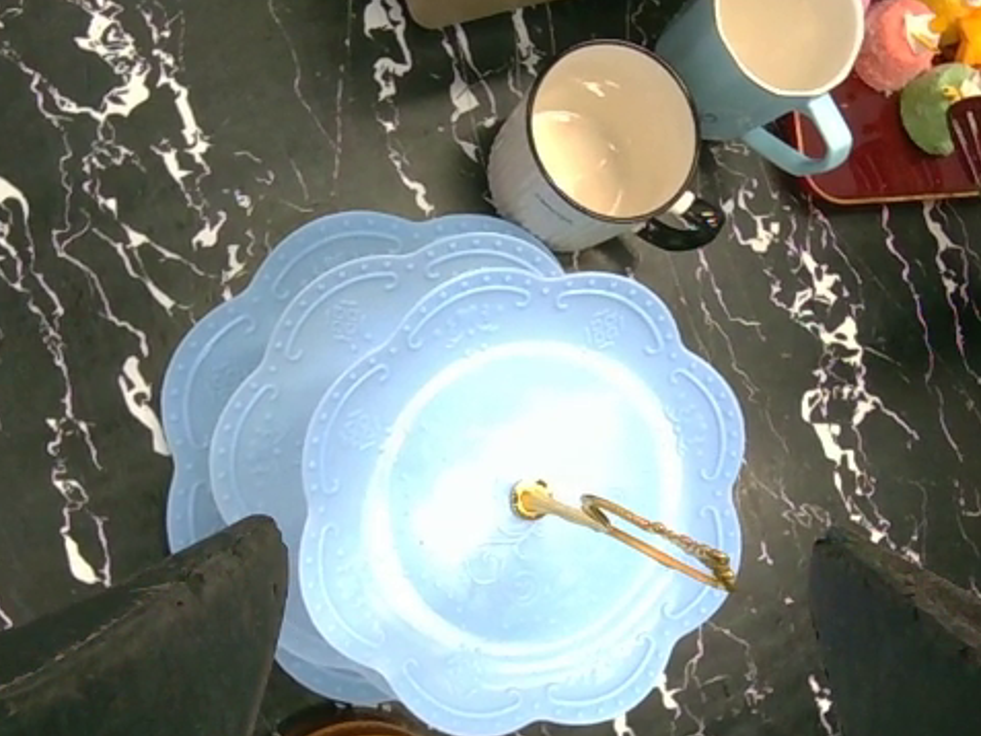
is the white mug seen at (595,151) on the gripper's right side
Yes.
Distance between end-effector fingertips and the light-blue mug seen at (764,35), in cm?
36.8 centimeters.
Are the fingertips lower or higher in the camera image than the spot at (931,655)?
Higher.
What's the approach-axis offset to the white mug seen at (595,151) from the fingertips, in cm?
28.8 centimeters.
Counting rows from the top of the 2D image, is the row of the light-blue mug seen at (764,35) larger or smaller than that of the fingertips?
Smaller.
